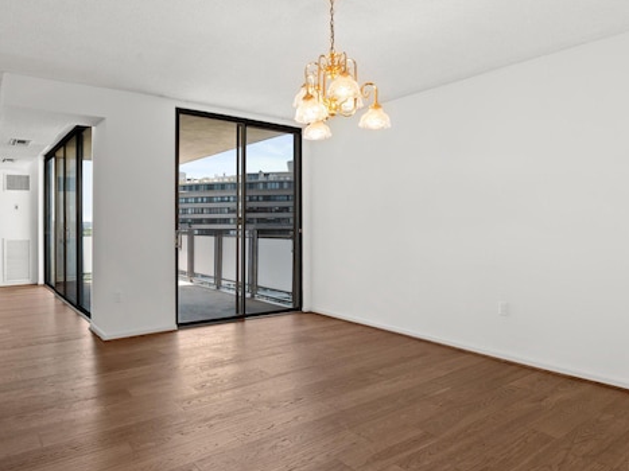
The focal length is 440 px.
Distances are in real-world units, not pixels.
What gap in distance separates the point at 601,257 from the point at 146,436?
135 inches

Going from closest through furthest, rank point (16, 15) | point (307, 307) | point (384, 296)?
1. point (16, 15)
2. point (384, 296)
3. point (307, 307)

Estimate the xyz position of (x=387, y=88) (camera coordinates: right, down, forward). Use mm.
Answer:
(733, -1526, 4559)

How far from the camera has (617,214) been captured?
11.3ft

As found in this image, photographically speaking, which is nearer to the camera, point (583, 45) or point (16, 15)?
point (16, 15)

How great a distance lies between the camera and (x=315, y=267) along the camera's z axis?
5.91m

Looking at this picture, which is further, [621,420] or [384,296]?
[384,296]

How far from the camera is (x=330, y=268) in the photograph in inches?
224

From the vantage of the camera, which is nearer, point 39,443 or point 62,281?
point 39,443

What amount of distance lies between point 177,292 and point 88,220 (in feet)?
5.36

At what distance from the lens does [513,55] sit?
3.79 metres

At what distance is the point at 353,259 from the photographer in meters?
5.40

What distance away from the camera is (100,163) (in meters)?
4.32

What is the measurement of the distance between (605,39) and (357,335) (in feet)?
10.9

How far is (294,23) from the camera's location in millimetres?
2992

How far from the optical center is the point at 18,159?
22.2ft

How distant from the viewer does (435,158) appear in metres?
4.55

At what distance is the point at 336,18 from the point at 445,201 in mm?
2223

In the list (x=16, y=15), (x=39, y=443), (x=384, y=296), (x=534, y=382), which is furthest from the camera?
(x=384, y=296)

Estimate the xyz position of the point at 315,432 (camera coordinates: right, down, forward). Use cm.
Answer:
(0, 111, 250)

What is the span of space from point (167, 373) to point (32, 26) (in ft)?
8.96

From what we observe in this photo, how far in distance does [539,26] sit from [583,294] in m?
2.04

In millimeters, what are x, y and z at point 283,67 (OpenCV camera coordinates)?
(-287, -1504, 3853)
